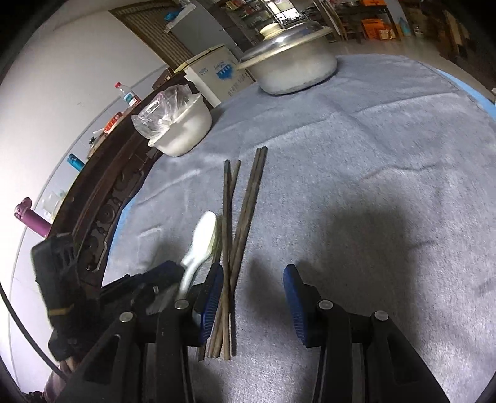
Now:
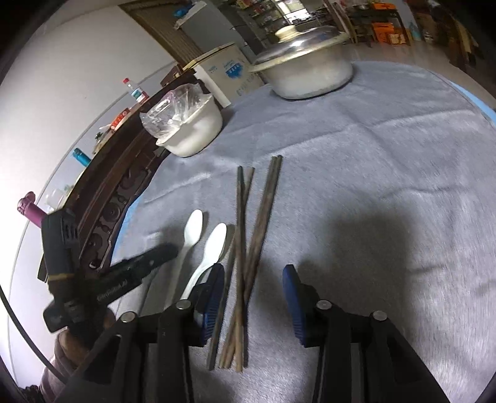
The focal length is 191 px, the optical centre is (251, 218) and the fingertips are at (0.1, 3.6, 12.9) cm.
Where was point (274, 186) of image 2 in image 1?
[259, 175]
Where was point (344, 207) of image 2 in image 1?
[327, 190]
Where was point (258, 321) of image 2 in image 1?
[245, 307]
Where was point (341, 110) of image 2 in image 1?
[325, 101]
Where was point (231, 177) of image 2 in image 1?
[219, 171]
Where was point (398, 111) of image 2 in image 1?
[381, 98]
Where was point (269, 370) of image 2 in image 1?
[257, 358]
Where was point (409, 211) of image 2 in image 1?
[393, 189]
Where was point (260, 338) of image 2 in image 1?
[247, 325]
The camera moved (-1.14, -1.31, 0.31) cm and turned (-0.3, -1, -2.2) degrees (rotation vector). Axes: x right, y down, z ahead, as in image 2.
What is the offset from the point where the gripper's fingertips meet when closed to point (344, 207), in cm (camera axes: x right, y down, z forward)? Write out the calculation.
Same point in image 1: (327, 190)
Lens distortion: small
Without the rotation = (327, 190) rotated by (0.3, 1, 2.2) degrees = (332, 192)
Parallax in y = 192 - 207 = -15 px
Pixels from centre = 192 - 218 = -26 px
Depth = (focal length * move down - pixels from centre * move ahead) / parallax = (191 * (-1.31) - (-26) * 0.31) / (-15) = (-250.21 - (-8.06)) / (-15) = -242.15 / (-15) = 16.1 cm
Right of the camera ≈ 8.6 cm
Down from the camera ≈ -1.0 cm
From the fingertips = (right, down, depth) - fingertips = (8.6, -1.0, 16.1) - (0.1, 3.6, 12.9) = (8.5, -4.6, 3.2) cm
If I closed now, would that point be between the fingertips? no
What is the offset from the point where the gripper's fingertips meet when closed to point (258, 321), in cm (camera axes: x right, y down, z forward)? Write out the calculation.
Same point in image 1: (245, 307)
Lens distortion: too large to triangulate
Depth by eye ≈ 14.2 cm
Right of the camera ≈ 0.6 cm
Down from the camera ≈ 8.6 cm
From the fingertips = (right, down, depth) - fingertips = (0.6, 8.6, 14.2) - (0.1, 3.6, 12.9) = (0.5, 5.0, 1.3) cm
If I closed now, would that point be between the fingertips? no
